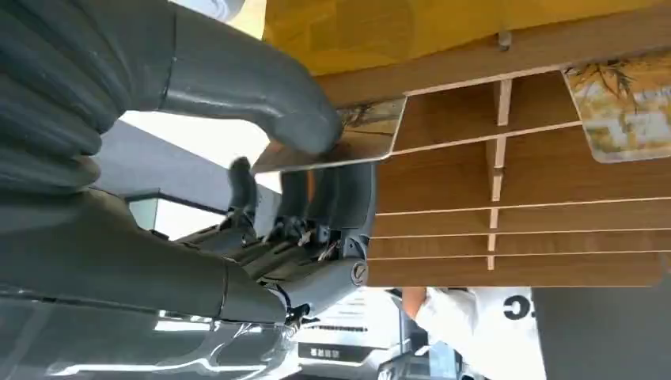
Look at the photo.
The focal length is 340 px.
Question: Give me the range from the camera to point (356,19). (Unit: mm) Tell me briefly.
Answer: Point (356,19) lies at roughly 149 mm from the camera.

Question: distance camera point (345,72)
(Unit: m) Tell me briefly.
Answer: From where the picture was taken, point (345,72) is about 0.150 m away.

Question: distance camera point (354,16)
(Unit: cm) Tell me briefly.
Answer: The depth of point (354,16) is 14.9 cm.

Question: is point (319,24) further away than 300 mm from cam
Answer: nope

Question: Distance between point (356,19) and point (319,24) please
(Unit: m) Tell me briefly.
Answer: A straight line from point (356,19) to point (319,24) would be 0.018 m long.

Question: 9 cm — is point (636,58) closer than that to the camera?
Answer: nope

